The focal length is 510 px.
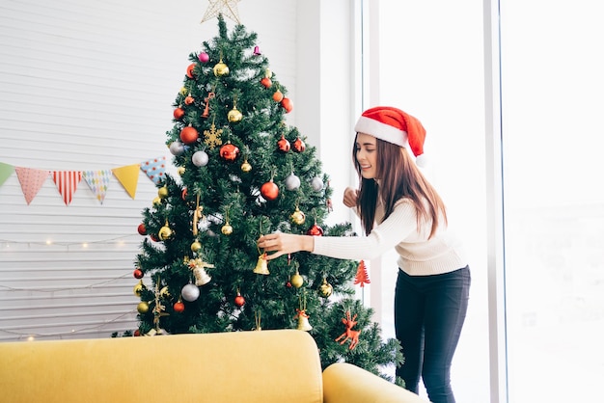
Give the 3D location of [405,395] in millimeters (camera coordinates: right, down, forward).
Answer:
(248, 465, 1216)

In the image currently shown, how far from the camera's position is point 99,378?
4.09ft

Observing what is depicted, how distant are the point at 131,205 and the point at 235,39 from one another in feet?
4.50

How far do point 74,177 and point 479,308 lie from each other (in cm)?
222

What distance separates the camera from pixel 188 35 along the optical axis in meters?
3.20

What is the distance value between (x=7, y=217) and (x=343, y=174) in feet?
6.38

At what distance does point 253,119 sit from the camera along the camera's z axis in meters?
1.91

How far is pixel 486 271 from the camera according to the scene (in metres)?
2.35

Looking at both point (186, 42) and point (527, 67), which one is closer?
point (527, 67)

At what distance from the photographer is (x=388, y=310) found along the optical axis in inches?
123

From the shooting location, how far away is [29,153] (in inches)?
107

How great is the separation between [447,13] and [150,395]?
2310 mm

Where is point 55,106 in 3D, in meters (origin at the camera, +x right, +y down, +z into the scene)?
(-1.36, -0.52, 2.80)

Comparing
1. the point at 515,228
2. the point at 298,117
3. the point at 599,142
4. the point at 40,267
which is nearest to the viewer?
the point at 599,142

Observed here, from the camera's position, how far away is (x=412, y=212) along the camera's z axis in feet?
6.42

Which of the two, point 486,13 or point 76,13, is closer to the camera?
point 486,13

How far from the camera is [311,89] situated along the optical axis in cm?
337

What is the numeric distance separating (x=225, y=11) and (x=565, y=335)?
261 centimetres

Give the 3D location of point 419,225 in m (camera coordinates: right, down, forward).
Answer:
(0.45, 0.09, 1.97)

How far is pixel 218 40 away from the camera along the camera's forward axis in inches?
78.1

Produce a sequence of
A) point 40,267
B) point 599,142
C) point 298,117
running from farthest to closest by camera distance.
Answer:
point 298,117 > point 40,267 > point 599,142

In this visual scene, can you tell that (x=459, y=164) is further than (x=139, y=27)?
No

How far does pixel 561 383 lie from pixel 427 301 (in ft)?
1.99
